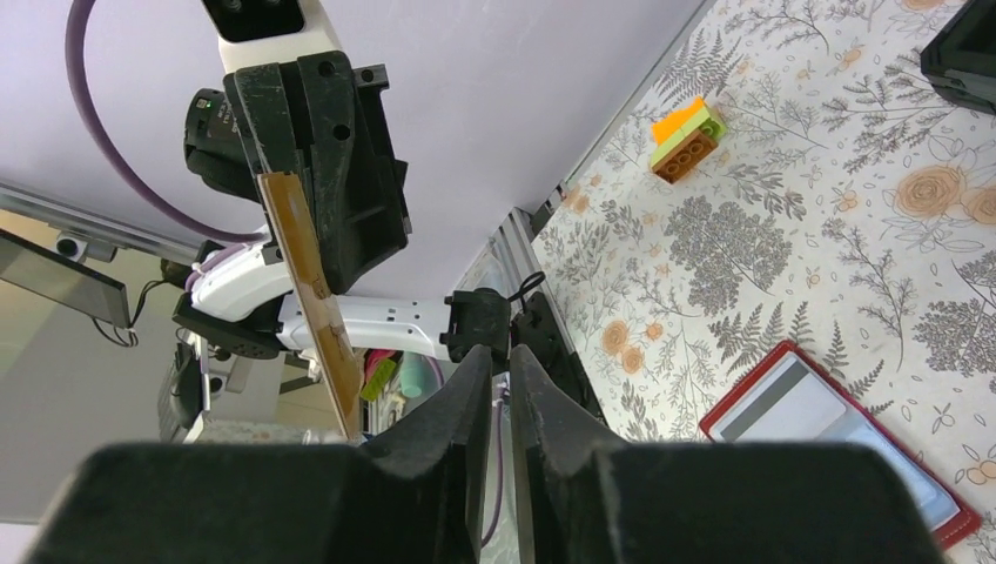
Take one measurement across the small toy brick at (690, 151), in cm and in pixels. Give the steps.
Actual span ≈ 6.5 cm
Endpoints: (658, 176), (709, 137)
Span in pixels = √((709 − 658)² + (176 − 137)²) = 64 px
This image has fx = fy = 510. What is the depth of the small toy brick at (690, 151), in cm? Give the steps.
Distance from the camera = focal length × actual span ÷ span in pixels = 510 × 6.5 ÷ 64 = 51.8 cm
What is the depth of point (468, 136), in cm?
77.4
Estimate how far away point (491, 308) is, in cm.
57.1
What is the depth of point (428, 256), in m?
0.91
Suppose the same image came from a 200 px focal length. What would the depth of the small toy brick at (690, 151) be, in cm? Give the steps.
Distance from the camera = focal length × actual span ÷ span in pixels = 200 × 6.5 ÷ 64 = 20.3 cm
